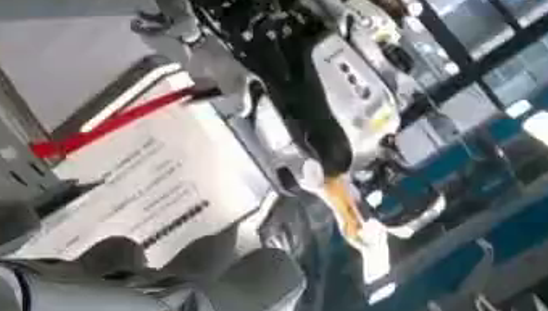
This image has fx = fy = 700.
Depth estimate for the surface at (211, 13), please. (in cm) roughly 219.8 centimetres
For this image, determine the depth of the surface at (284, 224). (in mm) roughly 5782 millimetres
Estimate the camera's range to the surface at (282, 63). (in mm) roughly 2209 millimetres
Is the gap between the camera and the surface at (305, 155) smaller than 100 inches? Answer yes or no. yes
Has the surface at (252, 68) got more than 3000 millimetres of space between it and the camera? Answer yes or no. no
